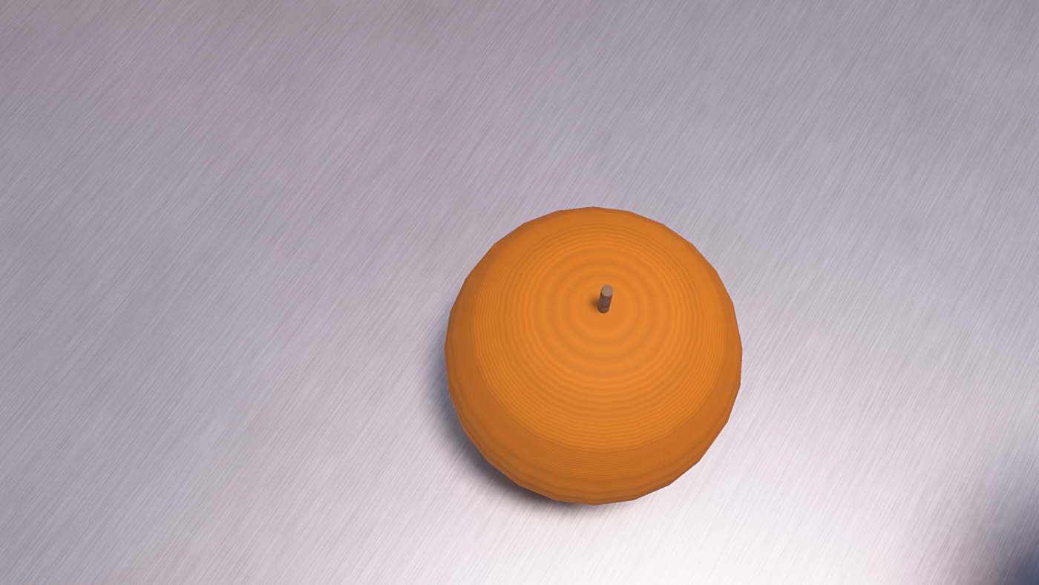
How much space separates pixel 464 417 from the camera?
254mm

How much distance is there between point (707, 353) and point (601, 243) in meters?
0.033

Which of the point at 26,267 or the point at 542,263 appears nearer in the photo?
the point at 542,263

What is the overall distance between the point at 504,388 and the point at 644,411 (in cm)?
3.0

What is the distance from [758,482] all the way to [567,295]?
86 mm

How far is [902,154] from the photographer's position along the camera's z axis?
323mm

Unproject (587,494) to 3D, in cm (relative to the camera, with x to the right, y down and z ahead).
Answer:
(1.5, 4.4, 24.9)

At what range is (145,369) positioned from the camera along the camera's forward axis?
0.975 ft

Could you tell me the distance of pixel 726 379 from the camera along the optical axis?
0.247 metres

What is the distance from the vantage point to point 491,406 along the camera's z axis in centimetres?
24.3

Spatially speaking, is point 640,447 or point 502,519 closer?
point 640,447

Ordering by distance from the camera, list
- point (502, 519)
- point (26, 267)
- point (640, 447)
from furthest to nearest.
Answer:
point (26, 267), point (502, 519), point (640, 447)

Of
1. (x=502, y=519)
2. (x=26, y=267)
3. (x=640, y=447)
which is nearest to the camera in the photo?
(x=640, y=447)

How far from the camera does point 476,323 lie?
24.6 cm

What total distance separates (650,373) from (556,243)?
35 mm

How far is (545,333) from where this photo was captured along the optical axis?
9.30 inches

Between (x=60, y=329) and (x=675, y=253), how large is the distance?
16.6cm

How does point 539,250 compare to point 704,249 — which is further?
point 704,249

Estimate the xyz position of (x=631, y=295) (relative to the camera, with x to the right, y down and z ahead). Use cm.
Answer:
(2.4, 0.1, 23.8)

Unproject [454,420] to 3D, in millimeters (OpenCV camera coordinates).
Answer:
(-17, 33, 293)

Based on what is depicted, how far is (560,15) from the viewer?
0.338 meters

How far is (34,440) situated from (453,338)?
0.119 meters

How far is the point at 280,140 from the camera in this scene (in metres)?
0.322
